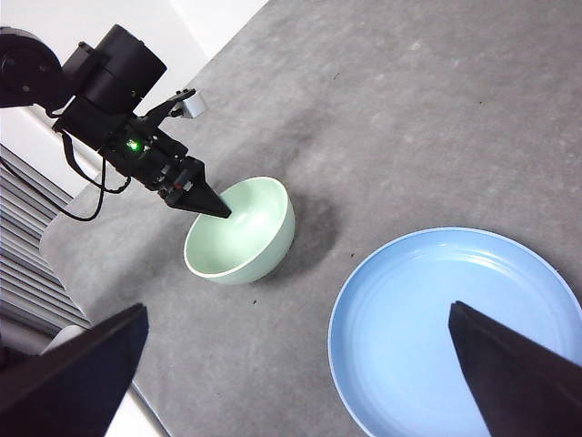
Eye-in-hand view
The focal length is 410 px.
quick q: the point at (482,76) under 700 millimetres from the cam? Yep
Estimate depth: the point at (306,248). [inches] About 18.5 inches
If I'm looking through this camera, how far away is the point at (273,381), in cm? About 39.7 centimetres
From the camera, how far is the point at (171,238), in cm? About 57.9 centimetres
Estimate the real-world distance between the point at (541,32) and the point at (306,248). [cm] About 39.5 centimetres
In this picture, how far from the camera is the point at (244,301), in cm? About 46.4 centimetres
